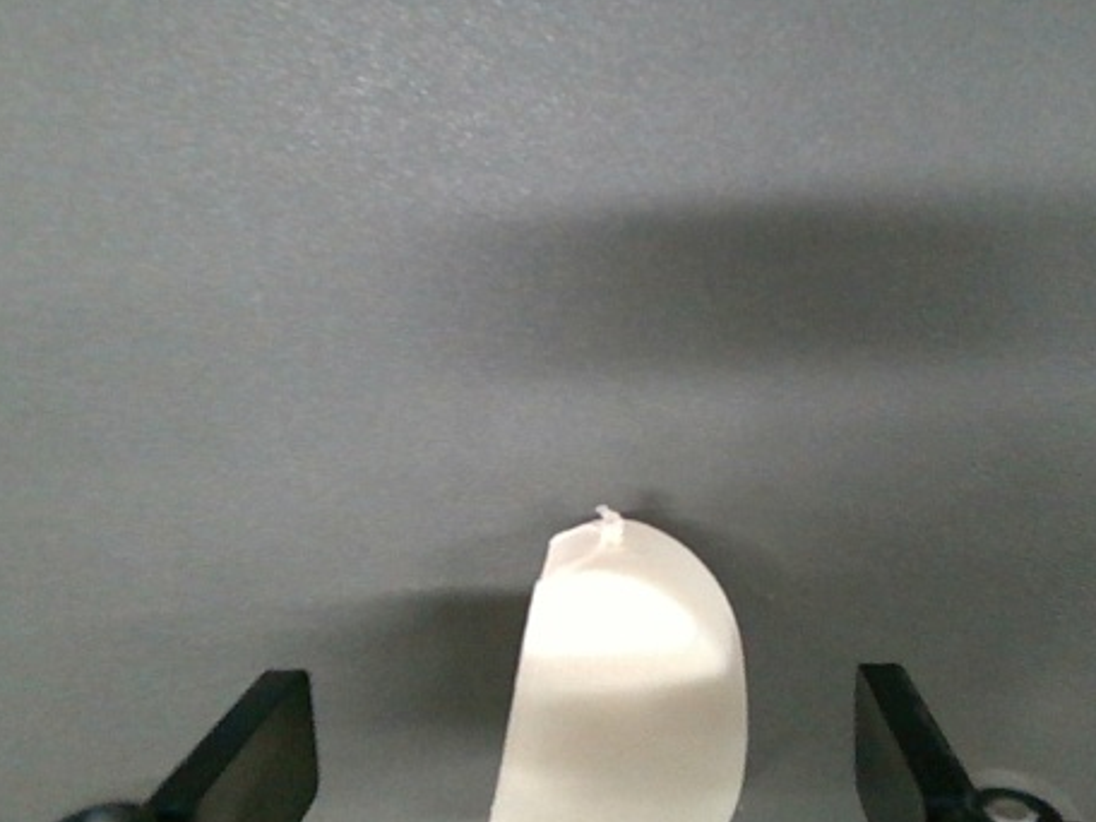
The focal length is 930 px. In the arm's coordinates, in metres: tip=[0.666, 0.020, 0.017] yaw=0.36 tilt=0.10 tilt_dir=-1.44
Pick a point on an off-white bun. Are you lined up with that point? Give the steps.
Off-white bun: at (618, 712)
Going straight down, the gripper lands at: (588, 727)
Gap right in the picture: about 0.006 m
Gap up in the picture: about 0.006 m
Picture right, in the arm's axes = (cos(yaw), sin(yaw)) = (cos(0.36), sin(0.36)) = (0.936, 0.352)
Picture up, in the arm's axes = (-sin(yaw), cos(yaw)) = (-0.352, 0.936)
Move = gap right * picture right + gap up * picture up = 0.006 * (0.936, 0.352) + 0.006 * (-0.352, 0.936) = (0.004, 0.008) m
Target = tip + move = (0.666, 0.020) + (0.004, 0.008) = (0.670, 0.028) m
Length of the move = sqrt(0.004^2 + 0.008^2) = 0.009 m
Lined up (within 0.02 m)? 0.009 < 0.02, so yes
